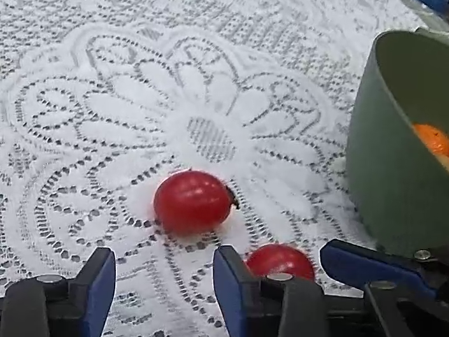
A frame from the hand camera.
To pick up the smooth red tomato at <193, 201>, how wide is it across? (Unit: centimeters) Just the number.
3.4
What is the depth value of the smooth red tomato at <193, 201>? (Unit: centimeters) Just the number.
21.3
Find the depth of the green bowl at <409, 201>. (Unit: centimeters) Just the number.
20.6
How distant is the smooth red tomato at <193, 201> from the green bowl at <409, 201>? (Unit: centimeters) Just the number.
10.4
